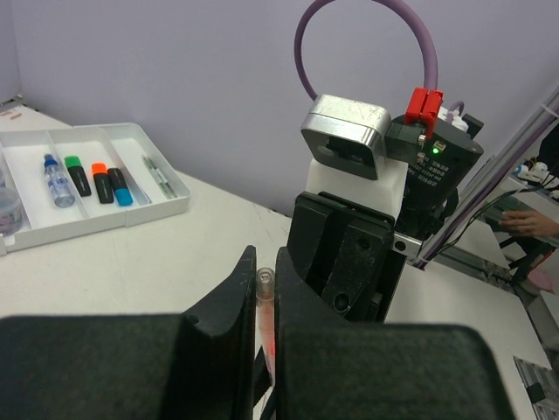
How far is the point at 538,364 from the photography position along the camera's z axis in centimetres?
73.1

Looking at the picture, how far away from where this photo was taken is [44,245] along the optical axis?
531mm

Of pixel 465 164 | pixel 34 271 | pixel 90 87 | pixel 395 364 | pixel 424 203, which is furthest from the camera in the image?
pixel 90 87

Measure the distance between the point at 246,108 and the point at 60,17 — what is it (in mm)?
416

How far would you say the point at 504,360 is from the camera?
2.295 ft

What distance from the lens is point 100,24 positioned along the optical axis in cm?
67.6

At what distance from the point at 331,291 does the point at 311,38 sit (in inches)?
22.13

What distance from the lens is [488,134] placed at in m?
0.651

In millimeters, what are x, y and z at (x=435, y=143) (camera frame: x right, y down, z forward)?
(99, -45, 224)

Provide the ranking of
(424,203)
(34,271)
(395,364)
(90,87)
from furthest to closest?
(90,87), (34,271), (424,203), (395,364)

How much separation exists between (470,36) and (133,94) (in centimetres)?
67.6

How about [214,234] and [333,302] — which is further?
[214,234]

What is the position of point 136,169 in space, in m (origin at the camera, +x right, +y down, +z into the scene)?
(-0.321, -0.094, 0.735)

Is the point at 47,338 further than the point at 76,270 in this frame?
No

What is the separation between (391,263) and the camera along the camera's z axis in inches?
8.02

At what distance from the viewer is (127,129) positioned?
0.781 m

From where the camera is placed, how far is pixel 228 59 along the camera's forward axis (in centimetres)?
66.7

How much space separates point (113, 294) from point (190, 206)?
0.816 ft

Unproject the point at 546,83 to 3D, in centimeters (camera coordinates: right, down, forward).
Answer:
(45.5, -22.4, 58.6)

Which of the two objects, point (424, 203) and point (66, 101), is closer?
point (424, 203)

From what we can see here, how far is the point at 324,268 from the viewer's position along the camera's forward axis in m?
0.211

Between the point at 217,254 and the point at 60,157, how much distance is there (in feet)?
1.201

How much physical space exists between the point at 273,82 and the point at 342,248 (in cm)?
56.7
